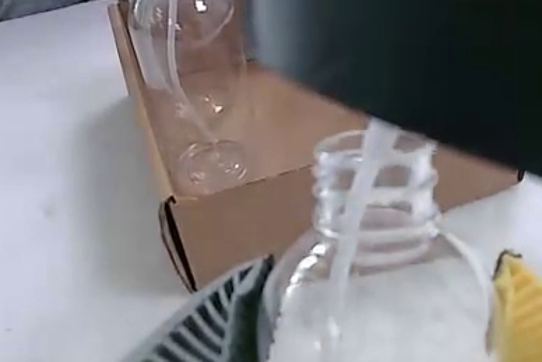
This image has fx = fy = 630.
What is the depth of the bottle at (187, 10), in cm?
25.4
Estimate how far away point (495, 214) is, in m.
0.278
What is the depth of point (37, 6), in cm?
45.0
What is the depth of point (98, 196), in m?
0.306
